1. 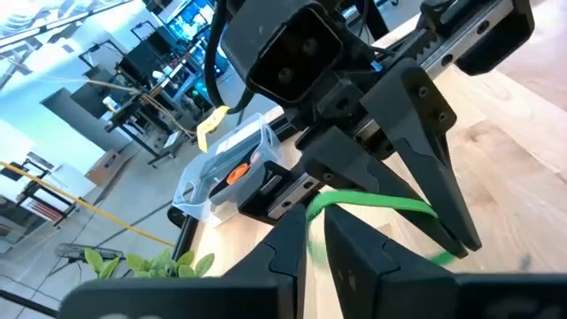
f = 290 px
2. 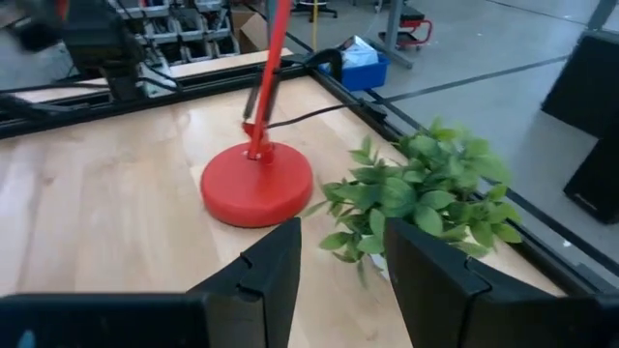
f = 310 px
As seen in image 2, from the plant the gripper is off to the left.
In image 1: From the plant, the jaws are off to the right as seen in the photo.
